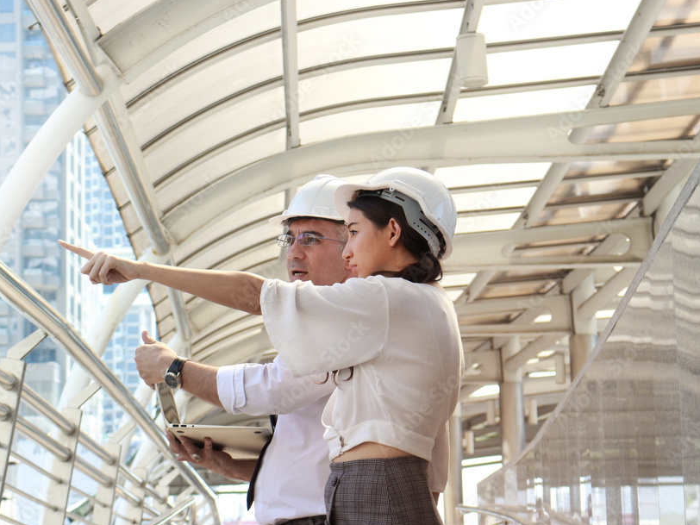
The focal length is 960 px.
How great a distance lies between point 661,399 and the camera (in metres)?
2.64

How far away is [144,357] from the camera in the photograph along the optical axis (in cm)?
270

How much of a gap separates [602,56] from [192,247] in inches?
232

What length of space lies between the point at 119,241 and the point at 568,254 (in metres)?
8.81

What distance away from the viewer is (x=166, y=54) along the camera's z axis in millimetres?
7398

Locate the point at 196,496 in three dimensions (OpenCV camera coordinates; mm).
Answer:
(-1144, 1737, 7124)

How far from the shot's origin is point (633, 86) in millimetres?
10472

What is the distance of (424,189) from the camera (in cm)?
246

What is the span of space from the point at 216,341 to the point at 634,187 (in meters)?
7.83

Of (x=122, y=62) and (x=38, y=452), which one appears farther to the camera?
(x=122, y=62)

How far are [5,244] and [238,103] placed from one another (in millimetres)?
3611

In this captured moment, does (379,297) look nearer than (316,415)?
Yes

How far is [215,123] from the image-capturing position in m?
10.1

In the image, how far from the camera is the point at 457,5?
28.7ft

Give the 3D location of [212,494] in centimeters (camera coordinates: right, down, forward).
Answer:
(-116, 195, 807)

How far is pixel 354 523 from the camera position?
217 centimetres

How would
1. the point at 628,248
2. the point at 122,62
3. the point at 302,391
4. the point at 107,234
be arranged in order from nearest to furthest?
the point at 302,391
the point at 122,62
the point at 107,234
the point at 628,248

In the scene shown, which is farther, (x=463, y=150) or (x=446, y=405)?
(x=463, y=150)

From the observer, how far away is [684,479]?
2.42m

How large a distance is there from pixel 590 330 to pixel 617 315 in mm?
16281

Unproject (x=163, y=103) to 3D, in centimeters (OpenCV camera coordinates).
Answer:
(-179, -152, 918)

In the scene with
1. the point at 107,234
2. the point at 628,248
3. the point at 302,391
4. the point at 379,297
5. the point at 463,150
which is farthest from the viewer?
the point at 628,248

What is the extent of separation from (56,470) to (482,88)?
756 centimetres
